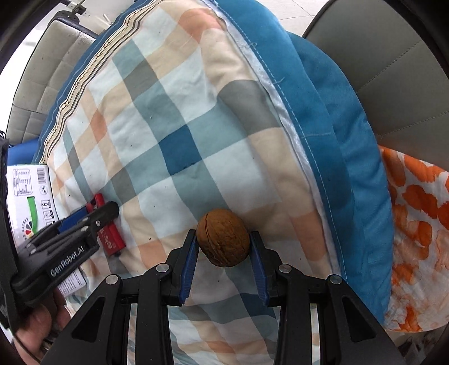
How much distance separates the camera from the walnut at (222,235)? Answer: roughly 9.7 cm
